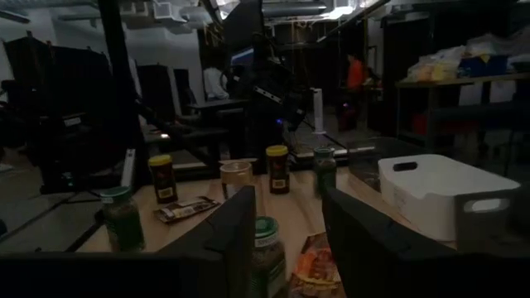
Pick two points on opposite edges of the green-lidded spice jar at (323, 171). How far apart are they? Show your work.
Actual span ≈ 4.8 cm
Endpoints: (314, 171), (336, 171)
Span in pixels = 336 − 314 = 22 px
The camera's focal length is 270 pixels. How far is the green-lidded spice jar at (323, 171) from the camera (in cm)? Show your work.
Distance = focal length × actual span ÷ span in pixels = 270 × 4.8 ÷ 22 = 58.9 cm
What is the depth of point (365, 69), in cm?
407.5
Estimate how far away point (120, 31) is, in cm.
62.8
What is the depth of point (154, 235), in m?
0.466
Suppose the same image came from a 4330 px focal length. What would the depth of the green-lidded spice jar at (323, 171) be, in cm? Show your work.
Distance = focal length × actual span ÷ span in pixels = 4330 × 4.8 ÷ 22 = 944.7 cm
